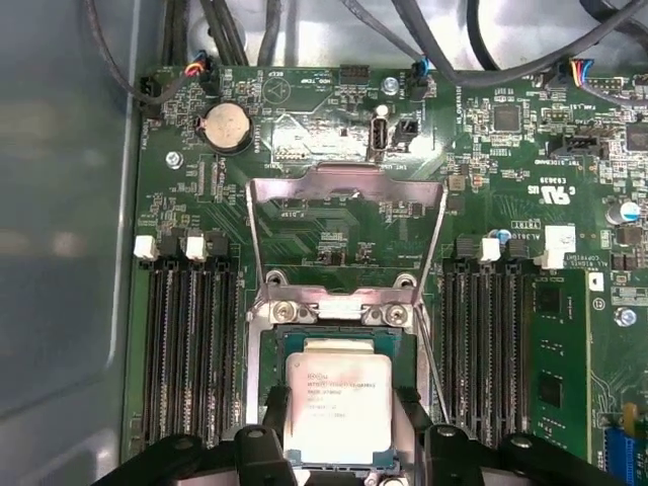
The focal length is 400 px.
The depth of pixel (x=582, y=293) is 137 mm.
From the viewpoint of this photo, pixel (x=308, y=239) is 173 mm away.
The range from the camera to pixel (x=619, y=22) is 162 mm.
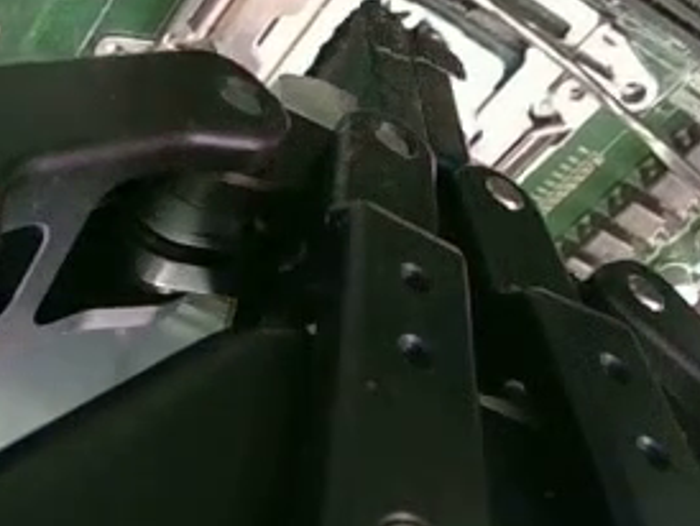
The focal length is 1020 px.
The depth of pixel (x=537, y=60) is 201 mm.
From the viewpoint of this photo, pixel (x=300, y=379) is 84 mm away.
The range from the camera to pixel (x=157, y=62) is 106 mm.
